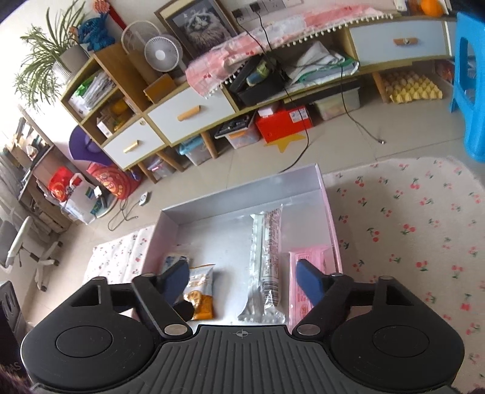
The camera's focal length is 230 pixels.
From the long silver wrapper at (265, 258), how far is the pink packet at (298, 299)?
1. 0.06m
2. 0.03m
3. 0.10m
1. 0.06m
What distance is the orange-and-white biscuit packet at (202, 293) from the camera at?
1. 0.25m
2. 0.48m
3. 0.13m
1. 0.25m
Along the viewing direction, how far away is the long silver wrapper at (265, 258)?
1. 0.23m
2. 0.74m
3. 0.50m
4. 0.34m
1. 0.23m
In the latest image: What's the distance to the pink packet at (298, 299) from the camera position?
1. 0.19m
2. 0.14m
1. 0.19m
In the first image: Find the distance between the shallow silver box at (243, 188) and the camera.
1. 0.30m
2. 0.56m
1. 0.30m
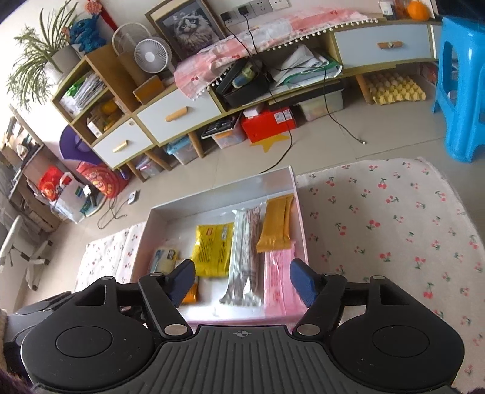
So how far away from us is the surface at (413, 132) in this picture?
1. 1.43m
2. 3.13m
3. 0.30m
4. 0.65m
4. 0.65m
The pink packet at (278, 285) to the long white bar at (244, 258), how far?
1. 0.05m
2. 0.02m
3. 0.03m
1. 0.05m
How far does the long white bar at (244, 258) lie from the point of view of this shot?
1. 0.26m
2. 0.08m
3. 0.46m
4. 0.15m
1. 0.26m
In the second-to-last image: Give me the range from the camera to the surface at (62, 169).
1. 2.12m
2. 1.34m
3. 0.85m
2. 1.34m
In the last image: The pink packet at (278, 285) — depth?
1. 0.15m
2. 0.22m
2. 0.22m
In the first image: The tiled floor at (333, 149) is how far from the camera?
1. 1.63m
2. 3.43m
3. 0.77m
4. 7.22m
3. 0.77m
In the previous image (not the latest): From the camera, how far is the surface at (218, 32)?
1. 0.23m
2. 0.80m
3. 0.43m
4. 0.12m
2. 0.80m
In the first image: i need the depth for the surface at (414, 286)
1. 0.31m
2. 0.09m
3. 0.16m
3. 0.16m
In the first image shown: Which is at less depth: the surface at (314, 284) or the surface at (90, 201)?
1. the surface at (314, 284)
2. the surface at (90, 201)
1. the surface at (314, 284)
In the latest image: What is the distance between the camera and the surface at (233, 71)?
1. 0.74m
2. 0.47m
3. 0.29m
1. 0.74m
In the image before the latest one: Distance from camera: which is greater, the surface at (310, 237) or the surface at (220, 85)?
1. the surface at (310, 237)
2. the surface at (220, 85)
2. the surface at (220, 85)
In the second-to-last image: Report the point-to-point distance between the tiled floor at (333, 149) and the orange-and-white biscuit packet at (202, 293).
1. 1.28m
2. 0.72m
2. 0.72m
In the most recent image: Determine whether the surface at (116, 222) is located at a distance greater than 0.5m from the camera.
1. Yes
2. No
1. Yes
